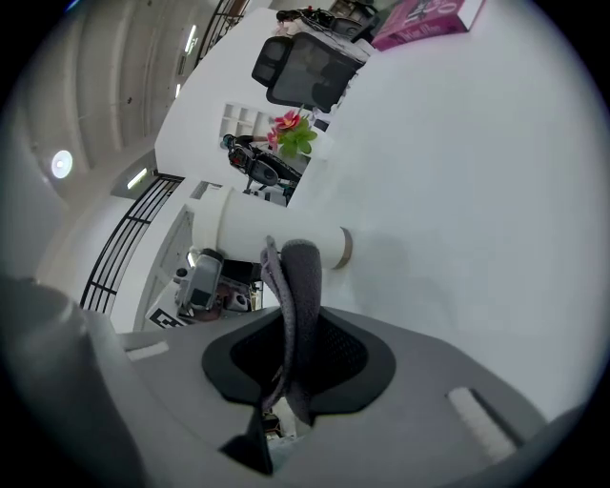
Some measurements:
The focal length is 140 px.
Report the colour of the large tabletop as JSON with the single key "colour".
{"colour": "white"}
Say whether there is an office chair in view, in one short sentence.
Yes, there is an office chair in the background.
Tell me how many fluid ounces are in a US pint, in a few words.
16 US fluid ounces
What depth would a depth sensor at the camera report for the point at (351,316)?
3.0 inches
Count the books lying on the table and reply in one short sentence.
There is one book on the table.
